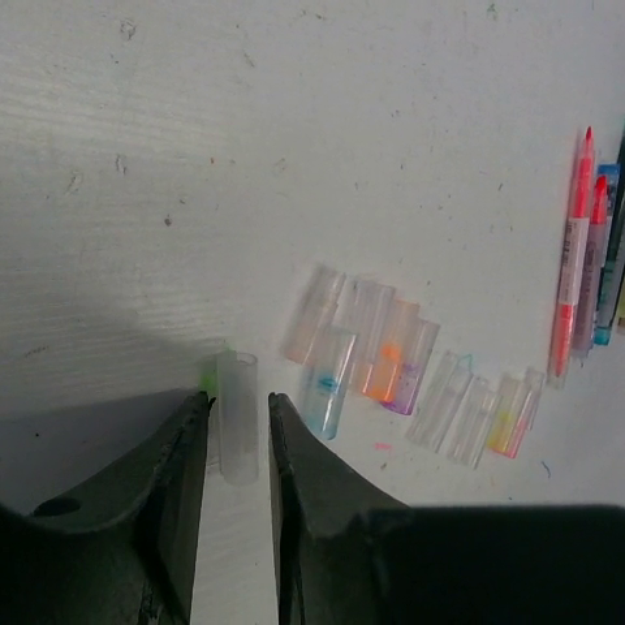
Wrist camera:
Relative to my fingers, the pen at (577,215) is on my right.
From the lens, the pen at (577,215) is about 27 centimeters away.
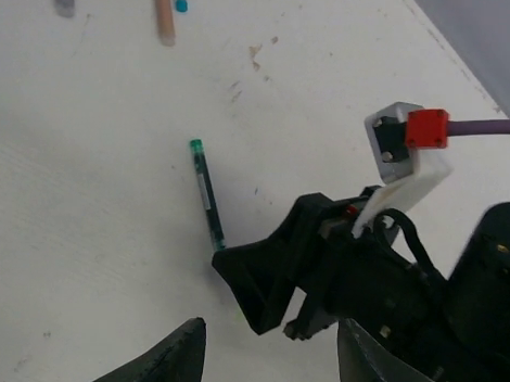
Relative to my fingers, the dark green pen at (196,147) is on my left.
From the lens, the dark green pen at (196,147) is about 35 centimeters away.
